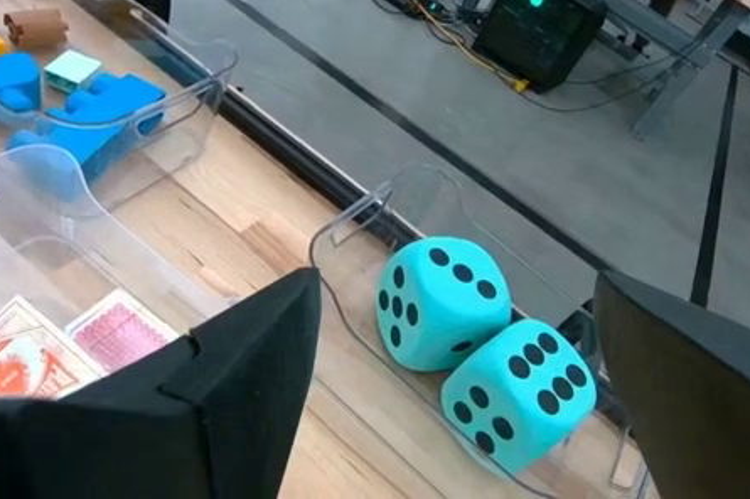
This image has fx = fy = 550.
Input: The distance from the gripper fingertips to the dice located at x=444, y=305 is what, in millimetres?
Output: around 289 millimetres
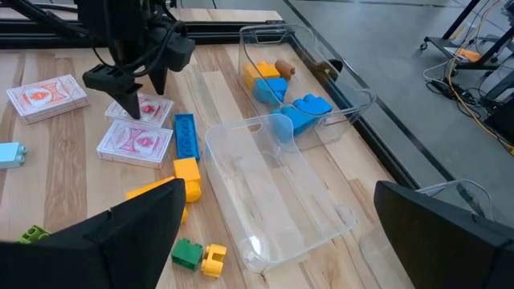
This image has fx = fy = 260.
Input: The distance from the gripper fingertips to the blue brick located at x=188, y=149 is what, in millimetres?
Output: around 326 millimetres
